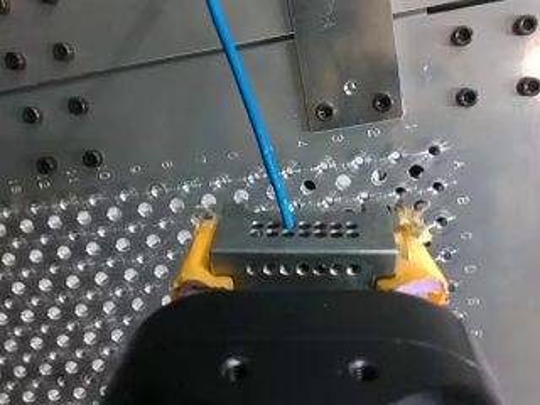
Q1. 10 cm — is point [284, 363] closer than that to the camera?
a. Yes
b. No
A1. a

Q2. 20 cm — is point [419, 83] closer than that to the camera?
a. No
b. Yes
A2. a

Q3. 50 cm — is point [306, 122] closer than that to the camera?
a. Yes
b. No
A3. a

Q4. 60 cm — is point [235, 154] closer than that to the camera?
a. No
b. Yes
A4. b

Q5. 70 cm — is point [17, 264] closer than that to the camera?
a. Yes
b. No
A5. a

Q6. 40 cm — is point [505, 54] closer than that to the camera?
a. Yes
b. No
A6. a

